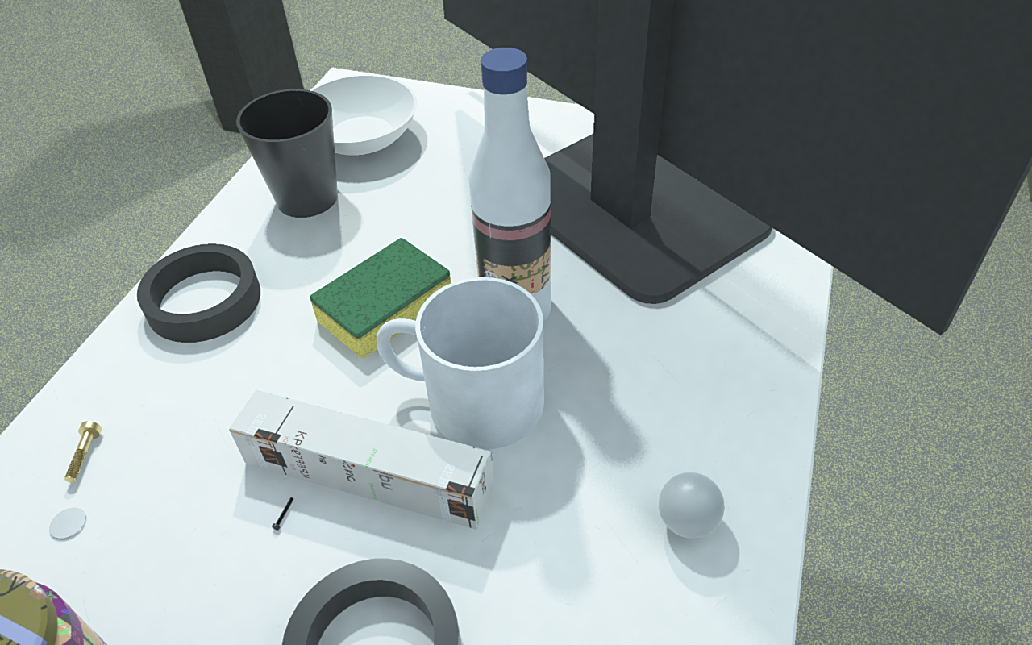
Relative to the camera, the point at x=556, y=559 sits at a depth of 54.7 cm.
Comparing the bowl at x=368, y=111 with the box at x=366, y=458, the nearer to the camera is the box.
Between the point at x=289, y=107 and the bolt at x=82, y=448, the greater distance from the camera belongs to the point at x=289, y=107.
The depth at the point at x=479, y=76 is 221.1 cm.
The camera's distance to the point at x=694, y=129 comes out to 66.4 cm.
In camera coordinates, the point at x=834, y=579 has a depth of 122.1 cm.
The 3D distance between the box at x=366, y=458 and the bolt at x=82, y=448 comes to 22.4 cm.
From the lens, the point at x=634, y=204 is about 73.7 cm away.
